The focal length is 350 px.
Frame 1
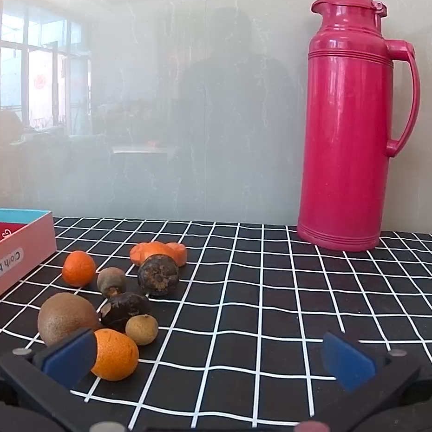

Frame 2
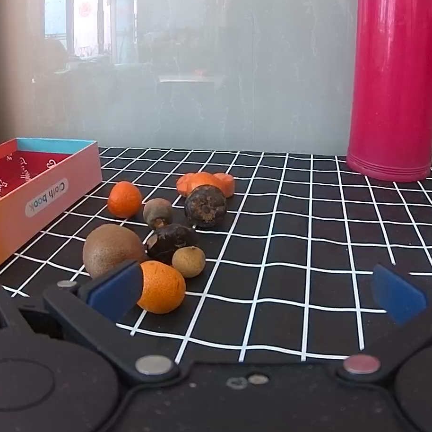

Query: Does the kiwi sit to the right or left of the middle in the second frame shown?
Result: left
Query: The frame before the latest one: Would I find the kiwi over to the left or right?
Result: left
